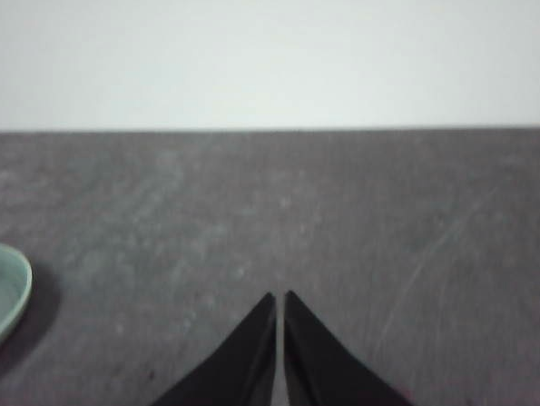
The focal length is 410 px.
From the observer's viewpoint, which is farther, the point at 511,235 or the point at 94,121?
the point at 94,121

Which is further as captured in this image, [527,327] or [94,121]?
[94,121]

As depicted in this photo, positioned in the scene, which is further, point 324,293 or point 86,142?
point 86,142

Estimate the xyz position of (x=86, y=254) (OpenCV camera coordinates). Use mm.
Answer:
(-177, 50, 400)

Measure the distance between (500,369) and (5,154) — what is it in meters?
0.723

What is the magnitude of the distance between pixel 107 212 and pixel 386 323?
0.334 m

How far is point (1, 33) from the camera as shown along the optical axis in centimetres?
69.9

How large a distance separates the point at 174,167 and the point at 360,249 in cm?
31.4

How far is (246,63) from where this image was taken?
680mm

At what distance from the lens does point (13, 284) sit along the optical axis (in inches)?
14.16

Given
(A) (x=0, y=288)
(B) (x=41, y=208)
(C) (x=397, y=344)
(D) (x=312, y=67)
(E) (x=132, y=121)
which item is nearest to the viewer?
(C) (x=397, y=344)

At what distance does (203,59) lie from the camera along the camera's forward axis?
68.5 cm

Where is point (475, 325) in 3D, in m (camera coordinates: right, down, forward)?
(0.150, 0.090, 0.296)

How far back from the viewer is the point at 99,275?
36.9cm

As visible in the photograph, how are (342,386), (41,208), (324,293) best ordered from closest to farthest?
(342,386), (324,293), (41,208)

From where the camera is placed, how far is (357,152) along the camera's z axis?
0.612m

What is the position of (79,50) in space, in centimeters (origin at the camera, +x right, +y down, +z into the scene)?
(-32.0, -25.6, 70.0)

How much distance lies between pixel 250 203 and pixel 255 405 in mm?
397

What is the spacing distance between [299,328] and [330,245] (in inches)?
11.96

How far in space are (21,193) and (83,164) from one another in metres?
0.102

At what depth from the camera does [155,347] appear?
289mm

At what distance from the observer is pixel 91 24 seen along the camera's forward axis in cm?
67.9

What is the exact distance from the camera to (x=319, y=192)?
1.636 ft
